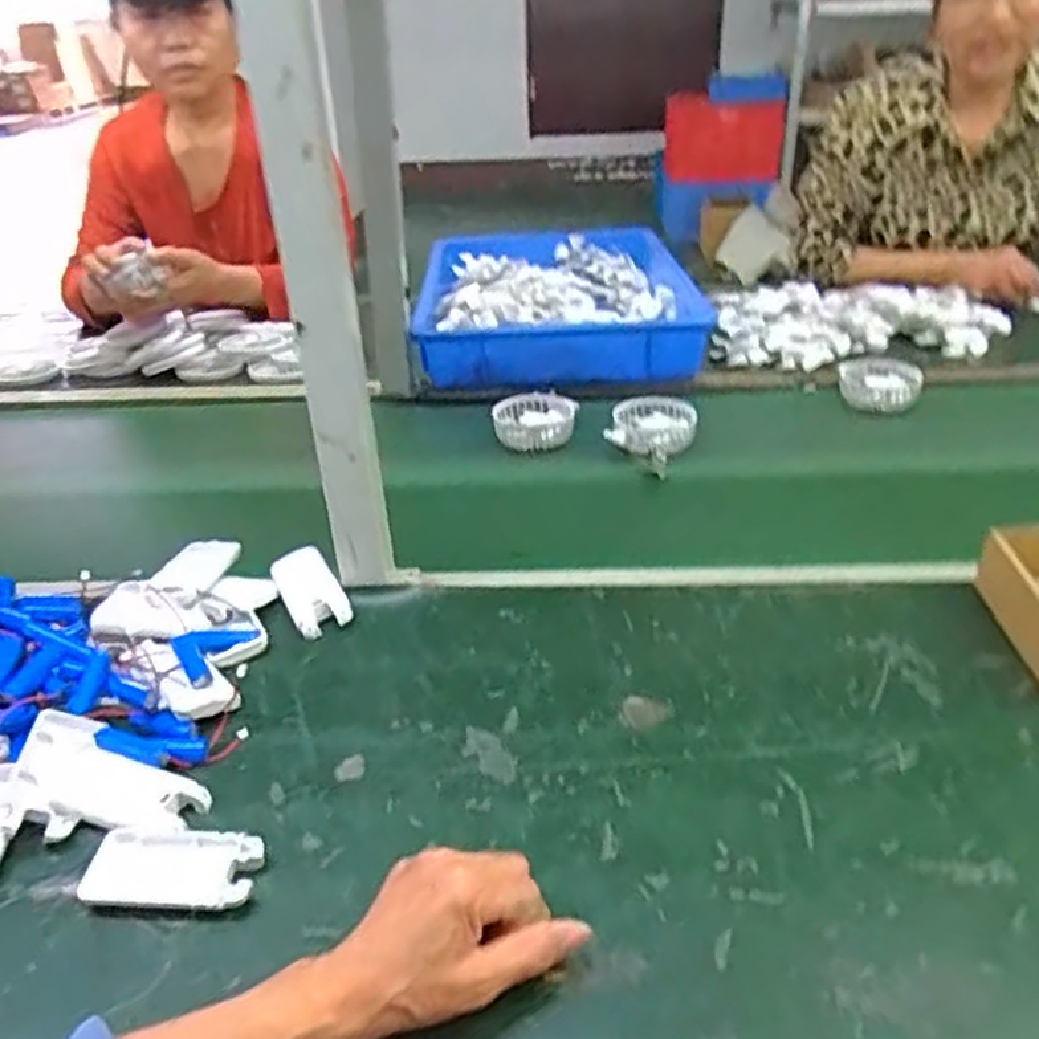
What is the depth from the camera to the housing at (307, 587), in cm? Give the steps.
Edges: (302, 547), (342, 628)
Physical size across the line of sight: about 7.4 cm
Size in the image = sqrt((342 - 302)^2 + (628 - 547)^2) = 90 px
Focal length: about 890 px
Distance = focal length * physical size / size in the image = 890 * 7.4 / 90 = 73.2 cm
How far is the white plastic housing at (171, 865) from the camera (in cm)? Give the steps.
Edges: (92, 859), (262, 868)
Physical size across the line of sight: about 9.8 cm
Size in the image = sqrt((262 - 92)^2 + (868 - 859)^2) = 170 px
Distance = focal length * physical size / size in the image = 890 * 9.8 / 170 = 51.3 cm
